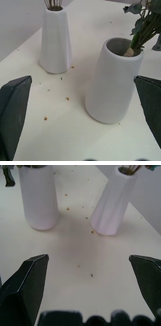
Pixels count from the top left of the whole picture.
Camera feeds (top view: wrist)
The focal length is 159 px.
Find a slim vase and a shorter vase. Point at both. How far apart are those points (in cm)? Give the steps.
Slim vase: pixel (56, 39), depth ≈ 32.3 cm
Shorter vase: pixel (112, 80), depth ≈ 22.5 cm
Gap across the image ≈ 11.7 cm
Depth gap = 32.3 − 22.5 = 9.8 cm
Straight-line distance = √(gap across the image² + depth gap²) = √(11.7² + 9.8²) = 15.3 cm
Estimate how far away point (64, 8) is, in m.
0.307
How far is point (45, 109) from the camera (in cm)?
30.4
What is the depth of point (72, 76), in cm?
37.5
